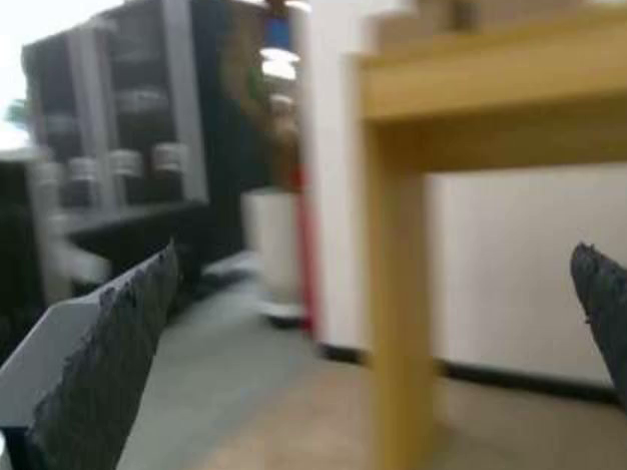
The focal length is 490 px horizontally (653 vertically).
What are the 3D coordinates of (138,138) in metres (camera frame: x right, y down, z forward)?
(-0.999, -0.410, 2.831)

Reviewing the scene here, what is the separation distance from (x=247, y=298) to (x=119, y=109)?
1123 millimetres

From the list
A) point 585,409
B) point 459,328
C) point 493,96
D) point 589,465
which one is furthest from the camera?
point 459,328

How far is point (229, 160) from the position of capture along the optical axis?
285.2 cm

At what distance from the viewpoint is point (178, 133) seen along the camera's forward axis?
2.652 metres

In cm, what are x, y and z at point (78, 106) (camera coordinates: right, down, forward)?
(-144.0, -58.7, 305.0)

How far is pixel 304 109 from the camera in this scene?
1.792m

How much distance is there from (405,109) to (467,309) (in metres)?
0.796

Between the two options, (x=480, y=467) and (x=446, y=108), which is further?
(x=480, y=467)

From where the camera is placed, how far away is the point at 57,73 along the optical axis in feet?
10.251

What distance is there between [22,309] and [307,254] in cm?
105.2

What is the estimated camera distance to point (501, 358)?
1507mm

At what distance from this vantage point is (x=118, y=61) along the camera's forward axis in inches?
111.67

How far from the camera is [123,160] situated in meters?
2.927

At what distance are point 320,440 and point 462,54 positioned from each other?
903 millimetres

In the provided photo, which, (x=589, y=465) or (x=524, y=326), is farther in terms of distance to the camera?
(x=524, y=326)

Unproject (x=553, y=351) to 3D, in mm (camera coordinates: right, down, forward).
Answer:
(737, 268, 1416)

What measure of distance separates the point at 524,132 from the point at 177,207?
183.8 centimetres

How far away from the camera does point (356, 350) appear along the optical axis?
5.870ft

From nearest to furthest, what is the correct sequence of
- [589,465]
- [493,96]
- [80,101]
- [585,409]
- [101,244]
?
[493,96] → [589,465] → [585,409] → [101,244] → [80,101]

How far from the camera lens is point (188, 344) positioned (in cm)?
222.4

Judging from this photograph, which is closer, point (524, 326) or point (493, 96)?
point (493, 96)

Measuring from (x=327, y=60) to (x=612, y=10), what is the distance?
3.608ft
